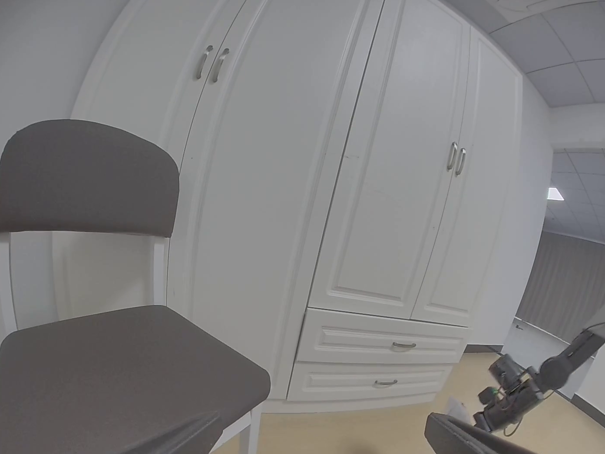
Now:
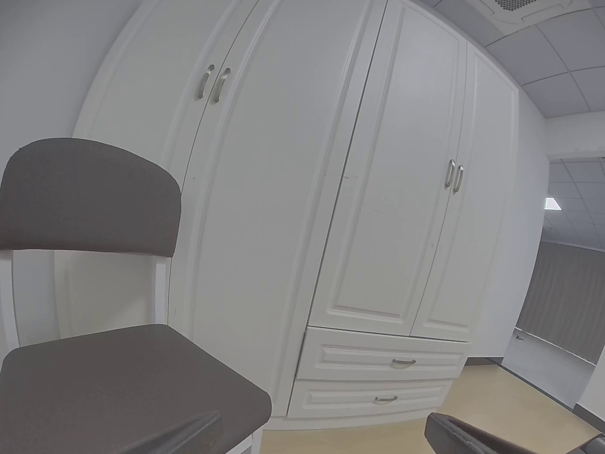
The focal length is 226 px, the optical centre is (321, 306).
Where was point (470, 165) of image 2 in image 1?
[472, 148]
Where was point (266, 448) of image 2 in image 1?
[265, 430]
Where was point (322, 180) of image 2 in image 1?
[323, 160]
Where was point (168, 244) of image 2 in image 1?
[166, 224]
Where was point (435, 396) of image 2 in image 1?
[435, 381]
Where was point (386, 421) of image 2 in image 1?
[385, 405]
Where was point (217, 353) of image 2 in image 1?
[217, 335]
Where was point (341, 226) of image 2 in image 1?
[341, 206]
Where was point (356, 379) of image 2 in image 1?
[356, 362]
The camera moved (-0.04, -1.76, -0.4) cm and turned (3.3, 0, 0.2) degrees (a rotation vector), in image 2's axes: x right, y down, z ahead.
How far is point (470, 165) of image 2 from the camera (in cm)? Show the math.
Same point in image 1: (472, 148)
Lens distortion: too large to triangulate
Estimated depth ≈ 66.4 cm
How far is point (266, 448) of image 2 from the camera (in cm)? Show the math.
Same point in image 1: (265, 430)
Lens distortion: too large to triangulate
Estimated depth ≈ 69.3 cm
